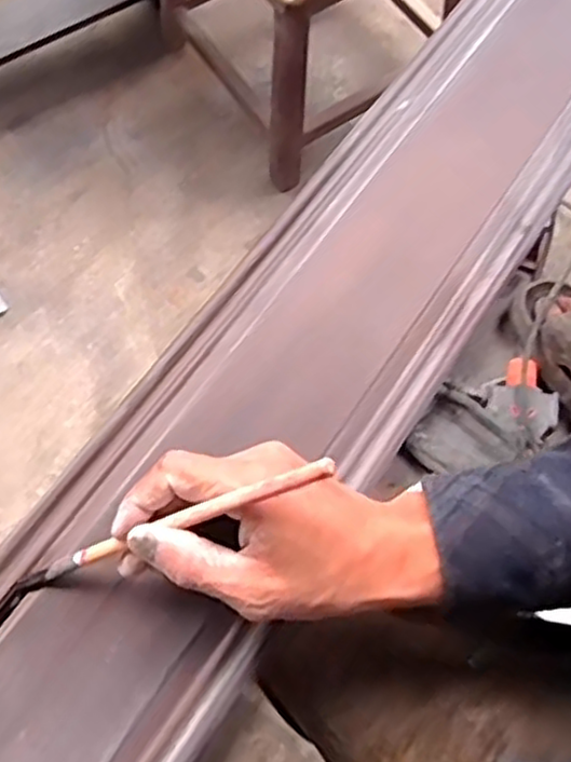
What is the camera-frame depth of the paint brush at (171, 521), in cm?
36.9
